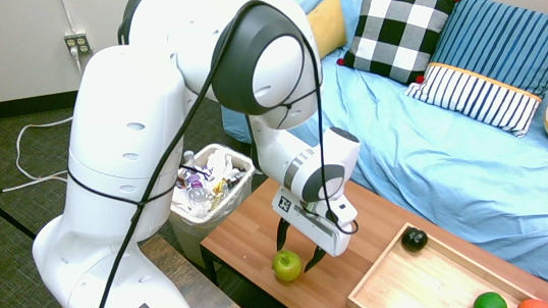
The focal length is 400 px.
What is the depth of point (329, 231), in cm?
87.3
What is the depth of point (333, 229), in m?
0.862
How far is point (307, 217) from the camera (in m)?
0.905
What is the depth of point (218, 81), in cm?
39.6
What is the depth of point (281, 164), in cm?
77.0
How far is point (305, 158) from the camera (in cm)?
75.2
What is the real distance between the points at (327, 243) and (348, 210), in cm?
8.7
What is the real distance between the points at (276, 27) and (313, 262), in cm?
65.5
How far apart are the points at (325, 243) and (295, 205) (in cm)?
10.8
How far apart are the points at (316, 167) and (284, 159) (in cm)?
6.5
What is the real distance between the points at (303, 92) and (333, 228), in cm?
40.2
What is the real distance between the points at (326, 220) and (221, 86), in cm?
52.6
